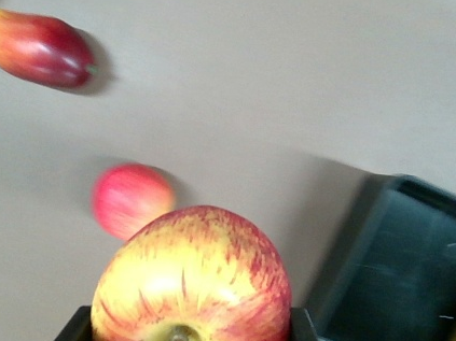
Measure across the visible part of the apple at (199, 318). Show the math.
Actual size: about 6.6 cm
Opposite edges: (91, 318), (289, 318)
Size in pixels = 289 - 91 = 198 px
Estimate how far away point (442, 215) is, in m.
0.436
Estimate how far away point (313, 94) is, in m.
0.432
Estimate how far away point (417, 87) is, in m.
0.423
